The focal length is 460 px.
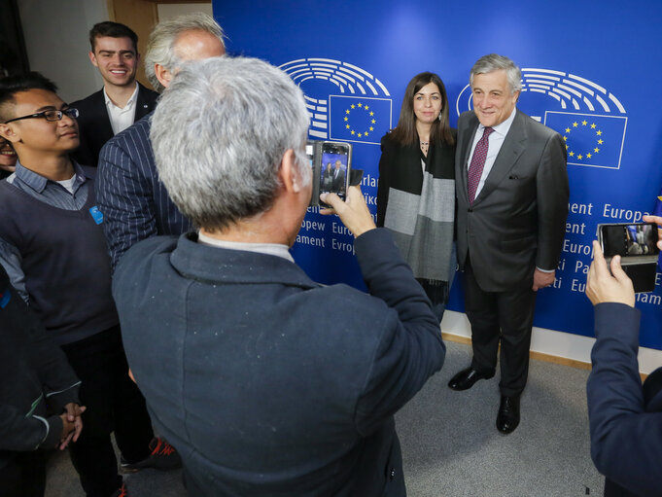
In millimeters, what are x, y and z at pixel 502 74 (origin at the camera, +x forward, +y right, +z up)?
(2264, 851, 865)

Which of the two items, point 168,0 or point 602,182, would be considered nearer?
point 602,182

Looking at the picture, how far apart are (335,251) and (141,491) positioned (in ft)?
6.73

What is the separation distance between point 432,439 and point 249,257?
6.92 ft

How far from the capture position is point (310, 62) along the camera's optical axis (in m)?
3.29

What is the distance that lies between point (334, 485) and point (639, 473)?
0.55 metres

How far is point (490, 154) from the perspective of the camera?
7.89ft

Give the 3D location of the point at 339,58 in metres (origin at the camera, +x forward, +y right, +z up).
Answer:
(3.18, 0.06, 1.31)

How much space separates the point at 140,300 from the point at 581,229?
8.75ft

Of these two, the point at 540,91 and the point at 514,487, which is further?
the point at 540,91

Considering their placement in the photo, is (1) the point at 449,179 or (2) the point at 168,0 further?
(2) the point at 168,0

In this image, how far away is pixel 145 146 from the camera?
1546 millimetres

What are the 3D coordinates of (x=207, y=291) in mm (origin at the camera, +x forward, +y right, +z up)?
(734, -196, -68)

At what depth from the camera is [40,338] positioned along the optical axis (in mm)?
1527

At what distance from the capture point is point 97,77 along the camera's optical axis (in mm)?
4294

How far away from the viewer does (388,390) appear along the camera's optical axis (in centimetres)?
71

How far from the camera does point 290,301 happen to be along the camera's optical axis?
70cm

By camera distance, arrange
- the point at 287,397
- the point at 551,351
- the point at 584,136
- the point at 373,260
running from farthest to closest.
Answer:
the point at 551,351
the point at 584,136
the point at 373,260
the point at 287,397

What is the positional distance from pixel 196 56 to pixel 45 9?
3747 mm

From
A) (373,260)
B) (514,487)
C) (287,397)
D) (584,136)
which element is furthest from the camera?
(584,136)

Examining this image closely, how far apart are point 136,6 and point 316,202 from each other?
3.77 m

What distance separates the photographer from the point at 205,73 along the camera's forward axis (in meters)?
0.76

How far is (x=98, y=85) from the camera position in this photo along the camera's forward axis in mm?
4314
